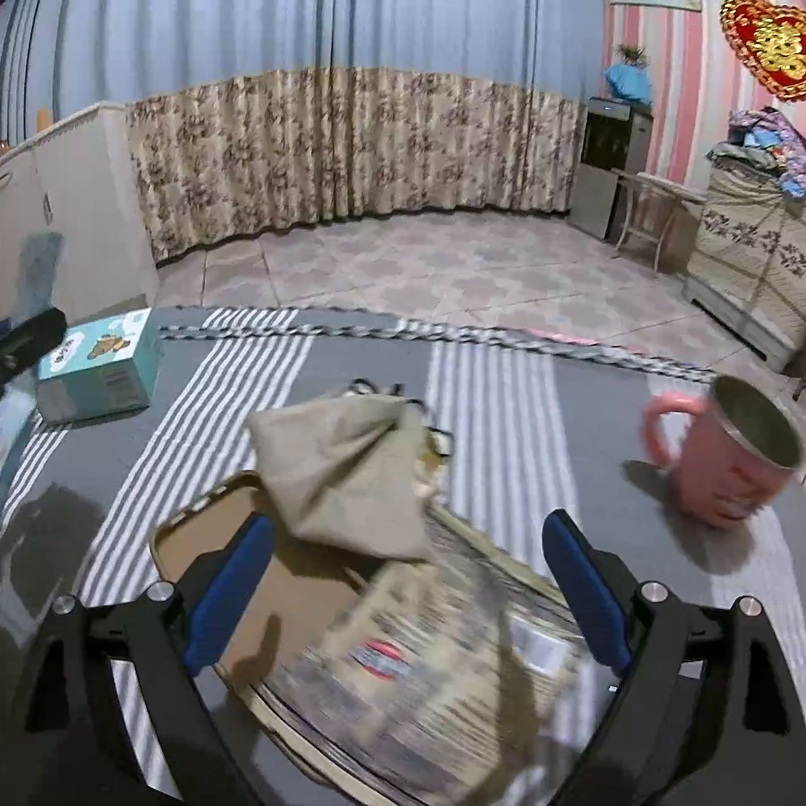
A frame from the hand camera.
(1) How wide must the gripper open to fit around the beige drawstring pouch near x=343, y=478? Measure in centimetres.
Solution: Close to 7.2 cm.
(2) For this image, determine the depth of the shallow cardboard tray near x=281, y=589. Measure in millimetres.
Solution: Looks like 151 mm.
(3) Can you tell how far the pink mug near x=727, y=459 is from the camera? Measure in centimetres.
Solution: Its depth is about 14.2 cm.
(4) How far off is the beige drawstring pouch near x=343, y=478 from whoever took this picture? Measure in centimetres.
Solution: Its depth is about 16.4 cm.
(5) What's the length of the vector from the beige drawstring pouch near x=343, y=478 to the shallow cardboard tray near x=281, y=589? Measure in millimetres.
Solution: Around 60 mm, point to point.
